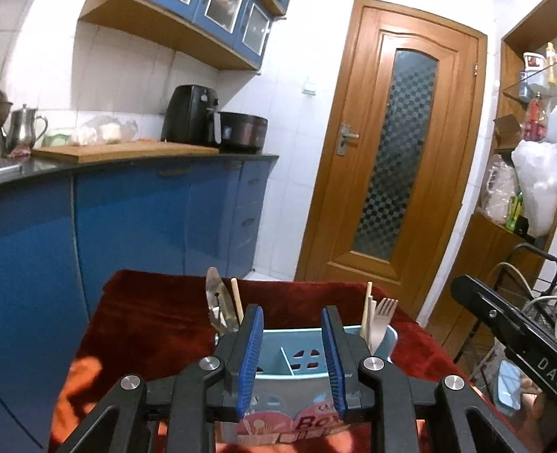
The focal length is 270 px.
Question: Need depth of the wooden fork @ [383, 315] from the camera.
Options: 56.1 cm | 6.2 cm | 13.0 cm | 27.0 cm
Answer: 27.0 cm

Question: Is the pale blue utensil caddy @ [388, 344] nearer the camera than the red cloth @ [158, 328], or is it the reverse?
Options: the pale blue utensil caddy | the red cloth
Answer: the pale blue utensil caddy

Question: What depth does the camera see pixel [211, 224] at?
Options: 71.9 cm | 177.4 cm | 112.9 cm
Answer: 112.9 cm

Question: How far do you reckon the wooden fork @ [383, 315] is from the red cloth @ [158, 328]?
Options: 30.4 cm | 88.2 cm | 51.7 cm | 17.8 cm
Answer: 30.4 cm

